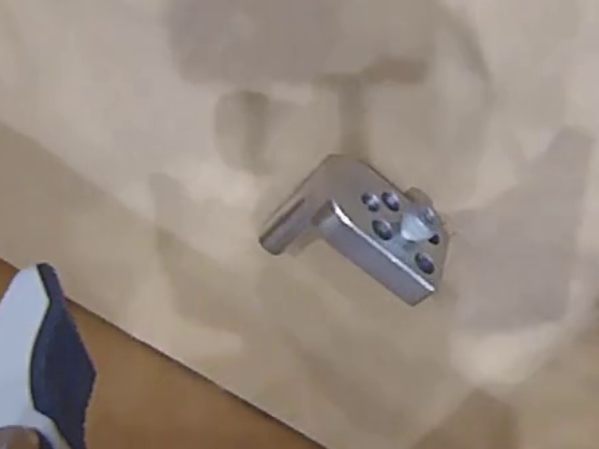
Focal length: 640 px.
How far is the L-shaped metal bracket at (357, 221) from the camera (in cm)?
17.2
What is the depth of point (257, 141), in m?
0.176
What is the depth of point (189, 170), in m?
0.180
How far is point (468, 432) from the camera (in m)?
0.223
